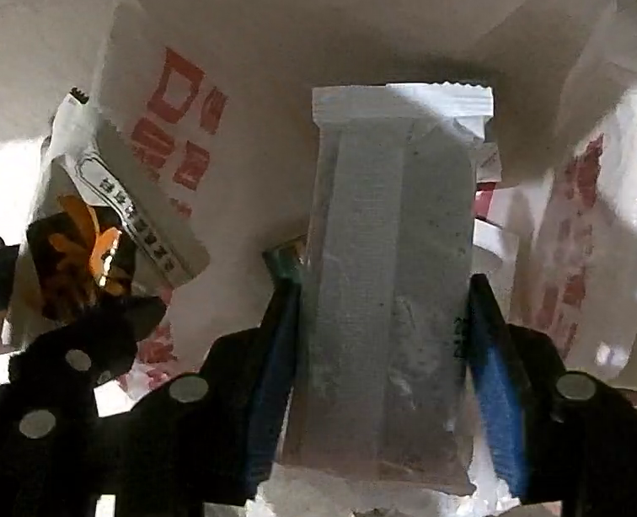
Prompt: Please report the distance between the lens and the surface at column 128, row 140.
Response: 225 millimeters

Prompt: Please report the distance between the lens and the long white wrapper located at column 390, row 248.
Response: 119 millimeters

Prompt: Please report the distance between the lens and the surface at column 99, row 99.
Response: 207 millimeters

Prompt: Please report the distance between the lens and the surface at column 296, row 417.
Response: 116 millimeters

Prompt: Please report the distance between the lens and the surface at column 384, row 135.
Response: 125 millimeters

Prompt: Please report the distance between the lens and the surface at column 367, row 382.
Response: 113 millimeters

